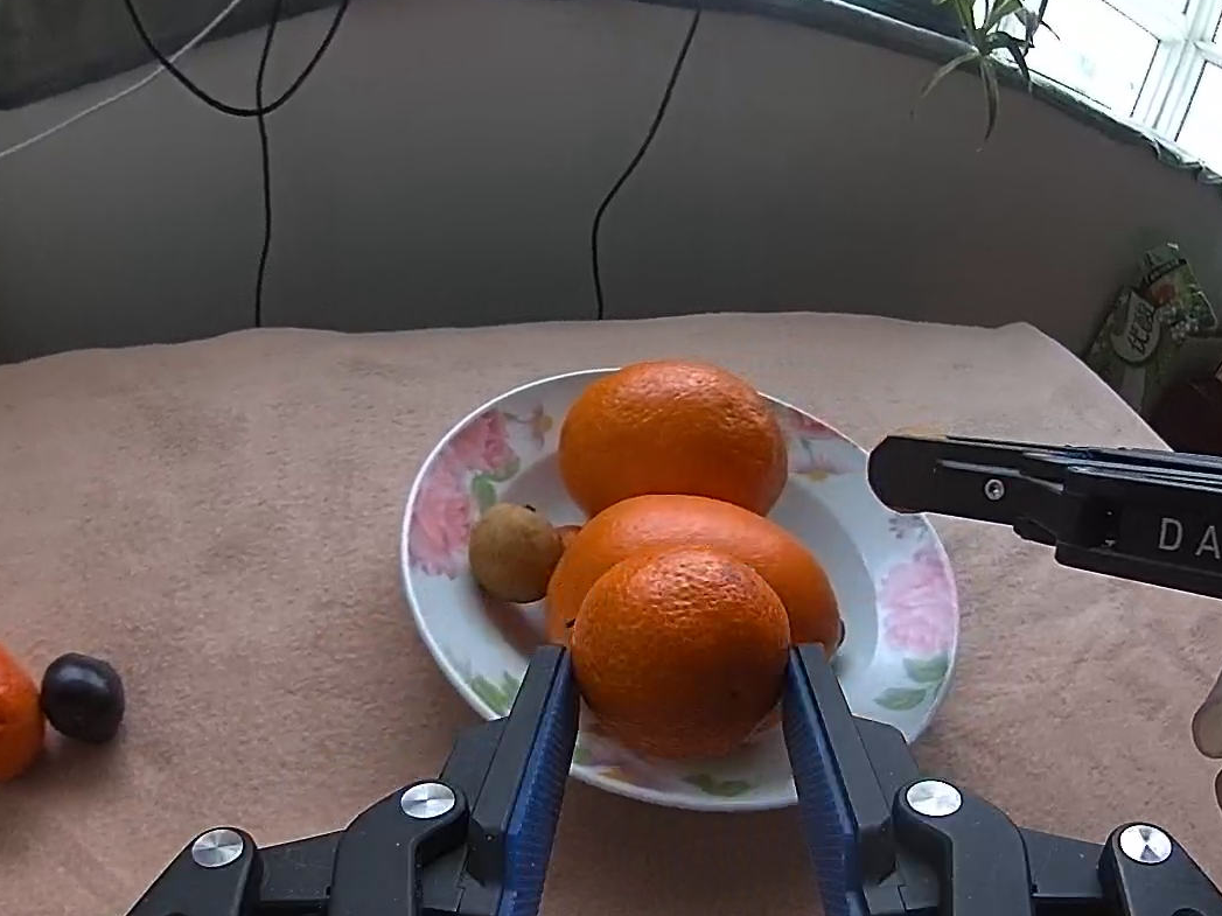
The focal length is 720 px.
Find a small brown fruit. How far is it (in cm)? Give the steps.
Location: (516, 549)
Edge pixels: (493, 596), (532, 507)
Size in the image = sqrt((532 - 493)**2 + (596 - 507)**2) = 97 px
Real size ~ 2.7 cm
Depth = focal length * real size / size in the image = 720 * 2.7 / 97 = 20.0 cm
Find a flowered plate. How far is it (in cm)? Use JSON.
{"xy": [885, 559], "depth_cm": 24.3}
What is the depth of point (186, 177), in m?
0.331
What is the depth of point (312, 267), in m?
0.404
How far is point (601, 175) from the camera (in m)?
0.445
